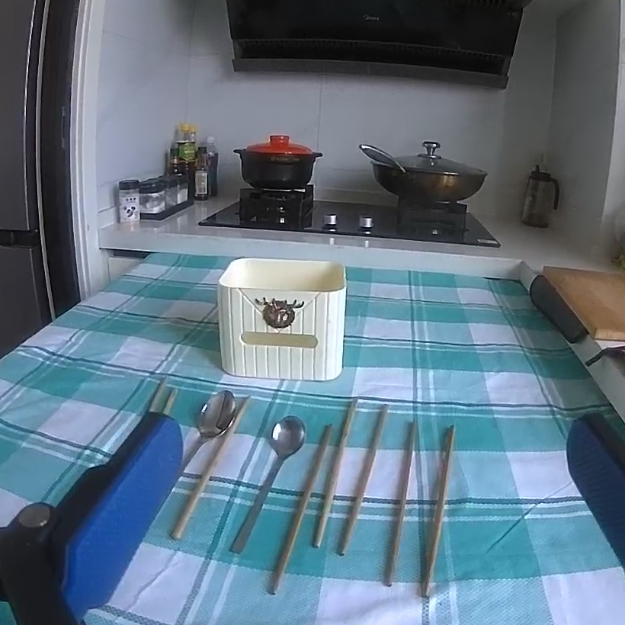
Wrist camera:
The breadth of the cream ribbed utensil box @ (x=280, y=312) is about 15.9 cm.
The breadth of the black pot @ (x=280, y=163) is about 20.6 cm.
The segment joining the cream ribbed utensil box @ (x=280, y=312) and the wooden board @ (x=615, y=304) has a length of 54.9 cm.
